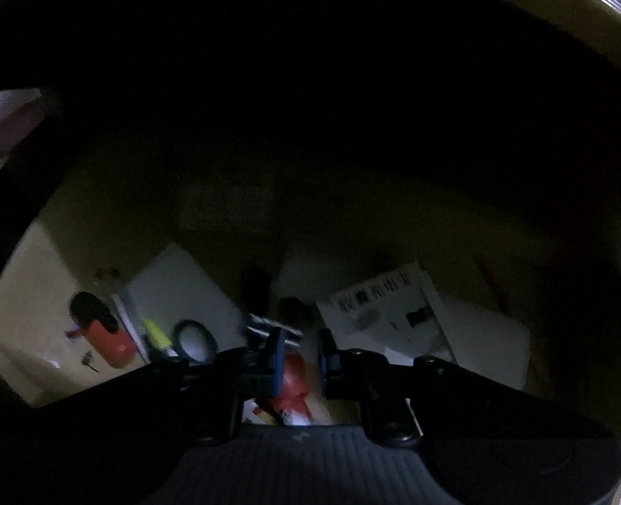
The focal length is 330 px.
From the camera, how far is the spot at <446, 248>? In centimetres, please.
Looks like 29 cm.

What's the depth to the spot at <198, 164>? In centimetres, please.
Somewhere near 33 cm.

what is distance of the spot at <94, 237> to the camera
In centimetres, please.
The spot at <94, 237> sits about 25 cm away.

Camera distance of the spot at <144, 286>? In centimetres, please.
26 cm.

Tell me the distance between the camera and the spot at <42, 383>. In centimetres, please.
The spot at <42, 383> sits about 20 cm away.

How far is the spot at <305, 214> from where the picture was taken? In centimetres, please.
Depth: 30 cm.

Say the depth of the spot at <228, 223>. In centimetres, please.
Around 30 cm.

